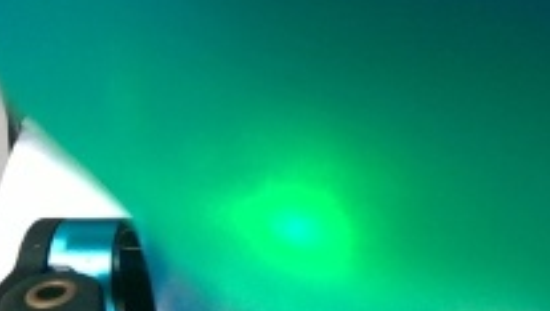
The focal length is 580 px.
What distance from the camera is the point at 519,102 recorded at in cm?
4.4

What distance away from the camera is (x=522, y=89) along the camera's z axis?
43 millimetres

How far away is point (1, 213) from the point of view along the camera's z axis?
0.29m

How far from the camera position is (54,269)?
0.293 feet

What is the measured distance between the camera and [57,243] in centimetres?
9.2

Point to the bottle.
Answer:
(375, 102)

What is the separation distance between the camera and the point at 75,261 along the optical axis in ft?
0.29

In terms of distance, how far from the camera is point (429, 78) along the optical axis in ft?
0.14

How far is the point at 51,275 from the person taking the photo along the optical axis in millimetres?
76
